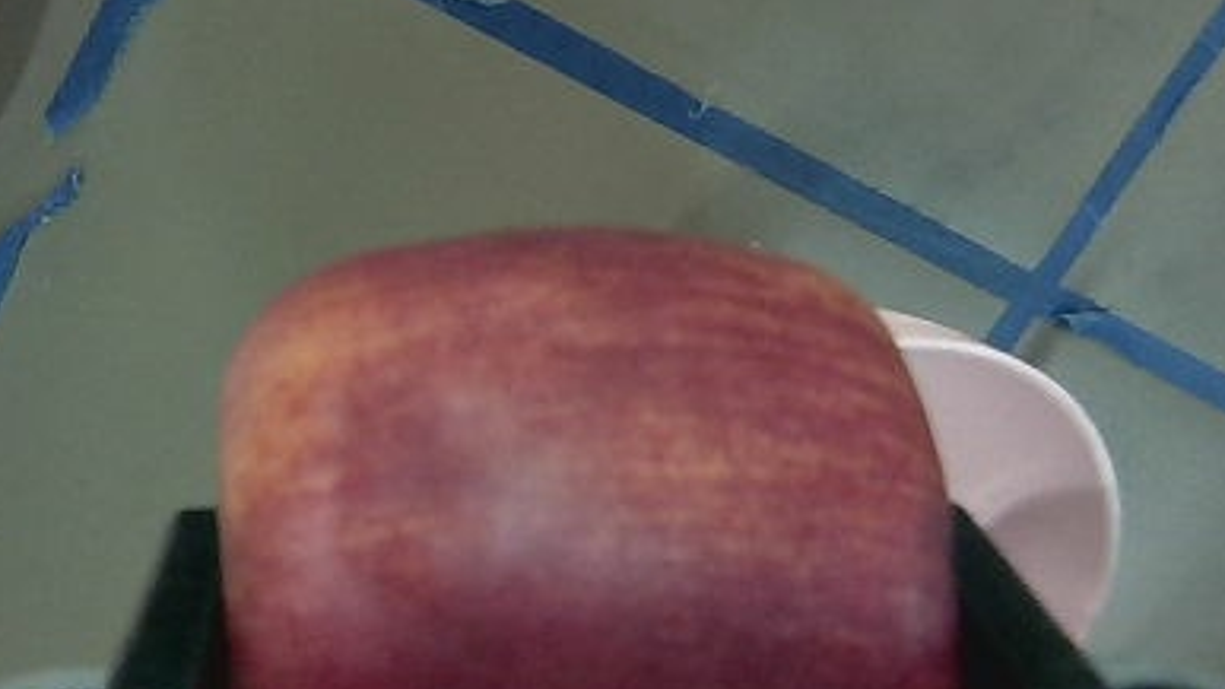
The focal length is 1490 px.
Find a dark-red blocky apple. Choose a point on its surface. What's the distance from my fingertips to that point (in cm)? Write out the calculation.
Where the fingertips would meet: at (566, 580), depth ≈ 15.9 cm
Dark-red blocky apple: at (595, 598), depth ≈ 12.3 cm
Forward = object depth - fingertip depth = 12.3 - 15.9 = -3.6 cm
Right of the fingertips ≈ 0.0 cm
Down from the fingertips ≈ -0.7 cm
Straight-line distance = √(forward² + right² + down²) = √((-3.6)² + 0.0² + (-0.7)²) = 3.7 cm
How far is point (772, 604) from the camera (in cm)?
12.4
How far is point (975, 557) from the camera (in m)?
0.137
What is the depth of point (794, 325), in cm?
14.0
